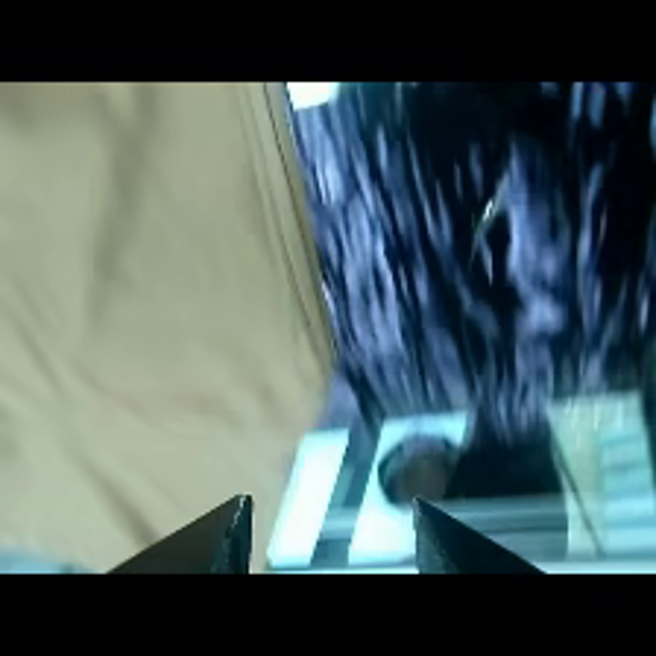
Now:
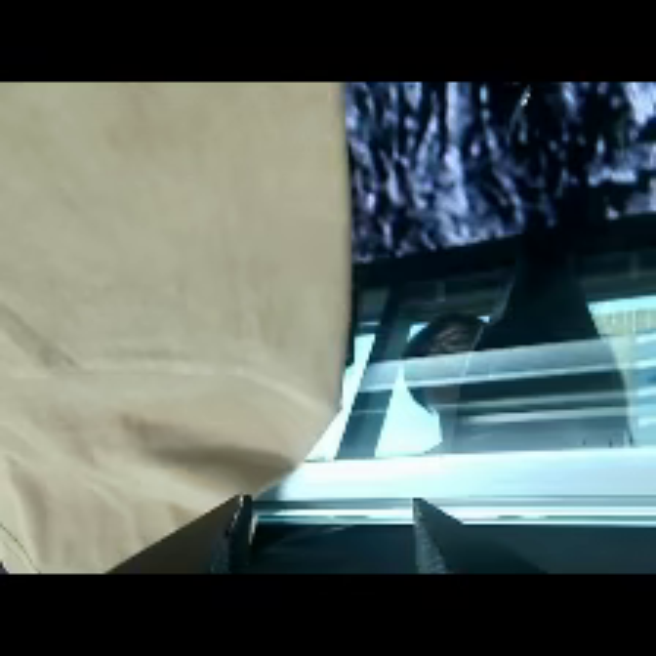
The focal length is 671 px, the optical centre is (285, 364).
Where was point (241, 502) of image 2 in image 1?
on the gripper
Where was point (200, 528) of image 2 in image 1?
on the gripper
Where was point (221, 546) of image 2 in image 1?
on the gripper
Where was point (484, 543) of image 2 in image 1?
on the gripper
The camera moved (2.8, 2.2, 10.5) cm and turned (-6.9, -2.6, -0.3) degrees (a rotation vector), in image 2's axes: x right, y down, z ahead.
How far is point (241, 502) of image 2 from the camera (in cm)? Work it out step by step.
In image 1: it moves with the camera, so can't triangulate
Depth by eye ≈ 15.7 cm
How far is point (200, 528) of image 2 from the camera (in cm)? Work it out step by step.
In image 1: it moves with the camera, so can't triangulate
Depth by eye ≈ 13.8 cm
